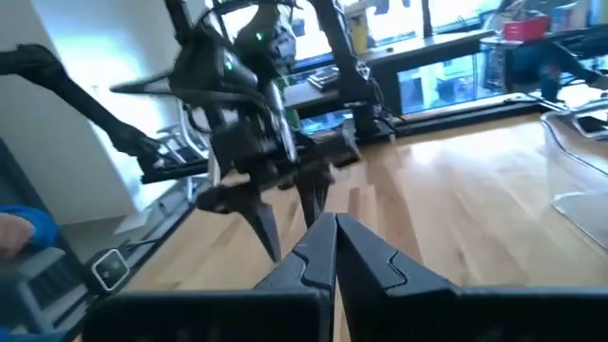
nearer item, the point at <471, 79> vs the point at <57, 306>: the point at <57, 306>
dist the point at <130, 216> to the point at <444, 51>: 3.25 m
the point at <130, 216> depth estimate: 3.16 m
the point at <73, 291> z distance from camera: 2.10 m
